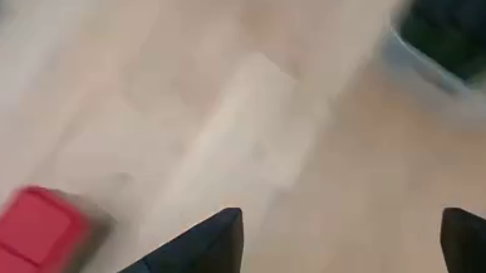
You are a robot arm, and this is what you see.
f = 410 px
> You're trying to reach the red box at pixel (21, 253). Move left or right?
Left, judging by the image.
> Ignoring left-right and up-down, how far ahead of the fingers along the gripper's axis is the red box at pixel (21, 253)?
Roughly 4.5 inches ahead of the tips.
